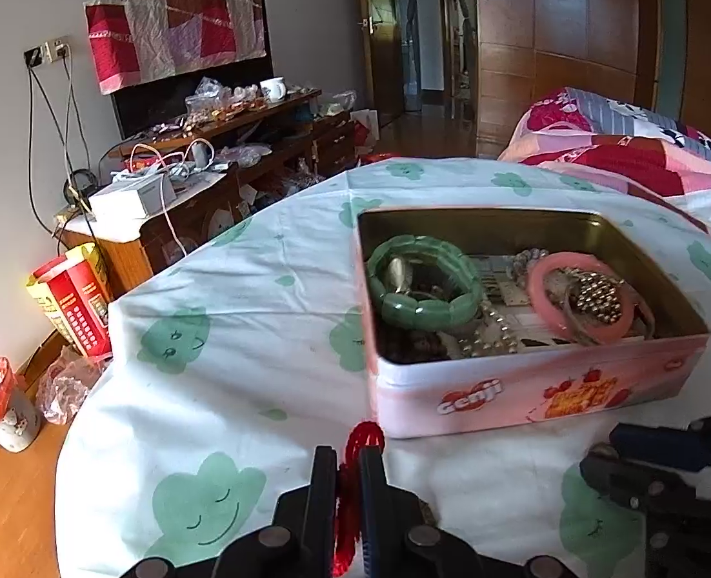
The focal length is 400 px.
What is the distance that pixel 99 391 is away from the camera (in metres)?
0.19

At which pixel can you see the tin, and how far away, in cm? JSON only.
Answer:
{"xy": [532, 392], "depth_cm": 16.2}

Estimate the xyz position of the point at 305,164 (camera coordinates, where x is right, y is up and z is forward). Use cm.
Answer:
(-22.0, 56.9, 173.7)

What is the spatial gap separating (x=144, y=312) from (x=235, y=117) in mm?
1185

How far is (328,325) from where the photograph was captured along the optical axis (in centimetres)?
24.1

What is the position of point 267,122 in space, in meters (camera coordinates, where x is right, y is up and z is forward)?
(-0.373, 0.741, 1.611)

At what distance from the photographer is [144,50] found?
3.435ft

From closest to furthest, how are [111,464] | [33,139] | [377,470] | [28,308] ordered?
[377,470] < [111,464] < [33,139] < [28,308]

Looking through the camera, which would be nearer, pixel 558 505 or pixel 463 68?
pixel 558 505

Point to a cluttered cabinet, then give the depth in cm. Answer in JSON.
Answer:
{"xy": [184, 195], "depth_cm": 103.7}

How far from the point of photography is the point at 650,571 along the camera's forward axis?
0.239ft

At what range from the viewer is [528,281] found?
0.830 ft

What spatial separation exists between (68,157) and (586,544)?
4.987 feet

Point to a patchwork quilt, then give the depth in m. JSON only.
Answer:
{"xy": [628, 163], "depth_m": 0.685}

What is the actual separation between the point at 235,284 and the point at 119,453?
0.471 feet

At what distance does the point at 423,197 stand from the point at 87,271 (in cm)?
106.3

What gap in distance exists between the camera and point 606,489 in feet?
0.41

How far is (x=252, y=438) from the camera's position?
0.532 feet

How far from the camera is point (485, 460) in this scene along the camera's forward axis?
0.525ft

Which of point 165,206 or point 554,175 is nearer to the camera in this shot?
point 554,175
